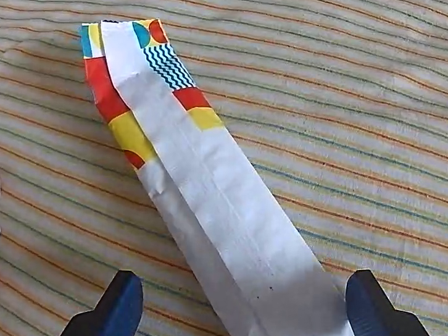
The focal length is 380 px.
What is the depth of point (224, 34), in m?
0.169
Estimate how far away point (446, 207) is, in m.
0.131
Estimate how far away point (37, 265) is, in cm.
13.3
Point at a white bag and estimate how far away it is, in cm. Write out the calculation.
Pixel: (245, 255)
Opposite edges: (196, 277), (290, 219)
Apparent span = sqrt((290 - 196)^2 + (277 - 219)^2) = 110 px
True span: about 3.6 cm
Distance = focal length * true span / apparent span = 380 * 3.6 / 110 = 12.4 cm
